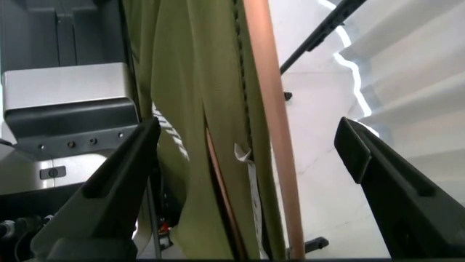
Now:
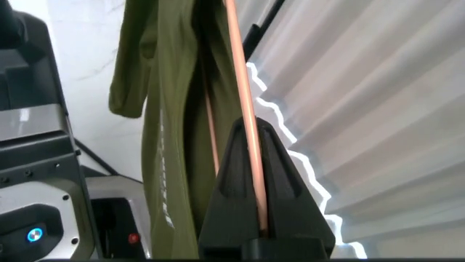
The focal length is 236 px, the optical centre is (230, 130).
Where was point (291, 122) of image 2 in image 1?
[371, 91]
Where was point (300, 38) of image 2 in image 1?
out of view
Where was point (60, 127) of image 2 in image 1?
[125, 94]
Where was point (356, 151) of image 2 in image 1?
[449, 144]
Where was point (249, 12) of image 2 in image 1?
out of view
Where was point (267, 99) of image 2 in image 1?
[348, 57]
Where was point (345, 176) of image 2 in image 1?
[421, 168]
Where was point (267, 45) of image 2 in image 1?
out of view
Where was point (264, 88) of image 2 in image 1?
[348, 43]
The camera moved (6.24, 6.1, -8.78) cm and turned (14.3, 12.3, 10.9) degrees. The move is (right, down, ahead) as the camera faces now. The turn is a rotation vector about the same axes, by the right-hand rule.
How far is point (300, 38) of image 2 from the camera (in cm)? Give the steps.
Same point in image 1: out of view, so can't triangulate
Estimated depth ≈ 135.2 cm
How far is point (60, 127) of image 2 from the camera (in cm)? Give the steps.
Same point in image 1: (125, 94)
Lens distortion: small
With the camera's turn undone = (125, 94) rotated by (-14.3, -12.3, -10.9) degrees = (56, 181)
Parallax in y = 181 - 127 = 54 px
Pixels from centre = 181 - 130 = 51 px
Depth = (focal length × move down - pixels from centre × move ahead) / parallax = (236 × 6.1 - 51 × (-8.78)) / 54 = (1439.6 - (-447.78)) / 54 = 1887.38 / 54 = 35.0 cm
